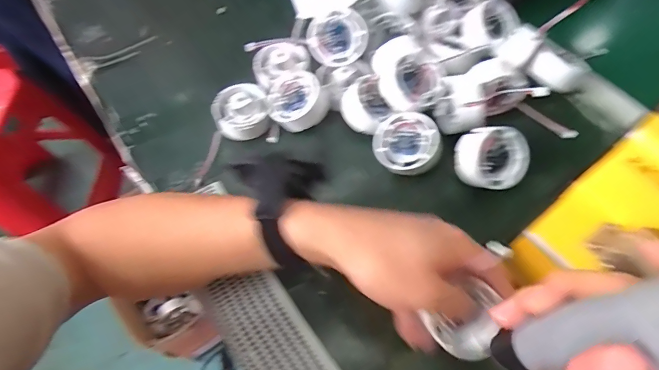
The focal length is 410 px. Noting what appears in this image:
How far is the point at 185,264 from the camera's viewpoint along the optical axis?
301 millimetres

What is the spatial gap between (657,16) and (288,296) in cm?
77.2

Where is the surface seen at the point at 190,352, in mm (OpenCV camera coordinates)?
(-308, 371, 903)

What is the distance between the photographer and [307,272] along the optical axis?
0.340 metres

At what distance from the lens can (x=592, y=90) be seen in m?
0.409

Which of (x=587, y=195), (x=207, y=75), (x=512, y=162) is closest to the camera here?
(x=587, y=195)

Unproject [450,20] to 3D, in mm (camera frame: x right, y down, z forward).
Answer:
(136, -185, 460)

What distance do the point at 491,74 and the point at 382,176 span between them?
0.478 feet

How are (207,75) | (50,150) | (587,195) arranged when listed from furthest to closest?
(50,150)
(207,75)
(587,195)

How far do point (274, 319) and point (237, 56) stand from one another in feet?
1.304

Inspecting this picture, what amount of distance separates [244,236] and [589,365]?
203 millimetres

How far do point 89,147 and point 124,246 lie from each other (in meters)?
1.218

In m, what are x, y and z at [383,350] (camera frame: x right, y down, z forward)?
(0.042, 0.129, 0.318)

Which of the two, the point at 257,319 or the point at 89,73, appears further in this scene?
the point at 89,73

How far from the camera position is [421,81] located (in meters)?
0.386

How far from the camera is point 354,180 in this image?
1.400ft

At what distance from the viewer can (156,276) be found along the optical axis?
12.27 inches

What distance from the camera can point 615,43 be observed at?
0.715 metres

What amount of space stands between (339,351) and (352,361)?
0.041 feet

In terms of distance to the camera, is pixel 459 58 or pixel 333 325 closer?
pixel 333 325

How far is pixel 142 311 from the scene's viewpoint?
91.1cm

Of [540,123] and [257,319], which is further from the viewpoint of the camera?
[540,123]

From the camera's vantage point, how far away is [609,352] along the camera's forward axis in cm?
14.3
